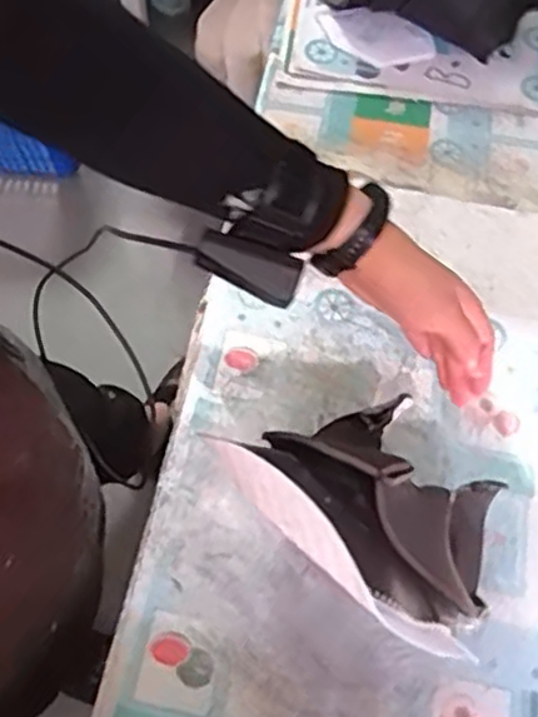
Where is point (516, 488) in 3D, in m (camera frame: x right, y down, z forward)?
(0.217, 0.112, 0.724)

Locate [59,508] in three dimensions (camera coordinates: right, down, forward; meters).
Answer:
(-0.147, 0.103, 0.572)

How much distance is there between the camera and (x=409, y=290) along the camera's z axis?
0.533 metres

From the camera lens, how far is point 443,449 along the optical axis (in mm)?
730

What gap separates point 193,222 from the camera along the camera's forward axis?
65.38 inches

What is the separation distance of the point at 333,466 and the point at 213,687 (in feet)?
0.746

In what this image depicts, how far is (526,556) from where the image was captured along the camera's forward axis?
70.2 centimetres

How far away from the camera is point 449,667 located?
0.656 meters

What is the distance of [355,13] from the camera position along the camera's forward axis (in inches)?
36.85

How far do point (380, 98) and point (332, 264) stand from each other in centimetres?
45.1

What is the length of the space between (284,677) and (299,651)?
2.3 cm

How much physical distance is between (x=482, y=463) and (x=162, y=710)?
334 mm

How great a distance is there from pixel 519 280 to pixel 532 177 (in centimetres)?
14.0

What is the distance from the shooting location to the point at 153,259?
1561 millimetres

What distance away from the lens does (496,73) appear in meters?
0.923

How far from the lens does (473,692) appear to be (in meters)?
0.651

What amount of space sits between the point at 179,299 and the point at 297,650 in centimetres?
96.7

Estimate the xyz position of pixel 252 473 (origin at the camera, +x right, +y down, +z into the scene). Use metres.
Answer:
(-0.010, 0.066, 0.478)
